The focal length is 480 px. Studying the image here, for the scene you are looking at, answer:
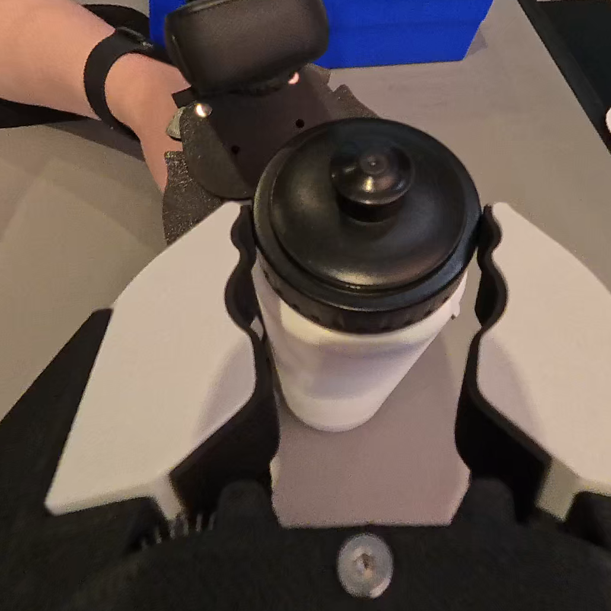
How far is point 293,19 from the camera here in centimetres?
12.4

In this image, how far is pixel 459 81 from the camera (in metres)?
0.416

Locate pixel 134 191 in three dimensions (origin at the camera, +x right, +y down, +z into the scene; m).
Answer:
(-0.126, -0.092, 0.380)

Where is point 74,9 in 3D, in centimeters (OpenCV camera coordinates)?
(-15.2, -20.2, 31.9)

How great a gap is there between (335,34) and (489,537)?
0.416 metres

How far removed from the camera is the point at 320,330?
0.140 meters

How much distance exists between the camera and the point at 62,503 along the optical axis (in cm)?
6.9

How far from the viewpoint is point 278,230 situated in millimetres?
126

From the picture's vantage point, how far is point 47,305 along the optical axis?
350mm

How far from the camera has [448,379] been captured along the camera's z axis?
32.4 cm

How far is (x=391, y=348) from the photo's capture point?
0.143 meters

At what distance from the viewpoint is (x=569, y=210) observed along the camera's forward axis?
1.198ft

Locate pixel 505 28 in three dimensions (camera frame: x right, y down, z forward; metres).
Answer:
(0.215, -0.295, 0.442)
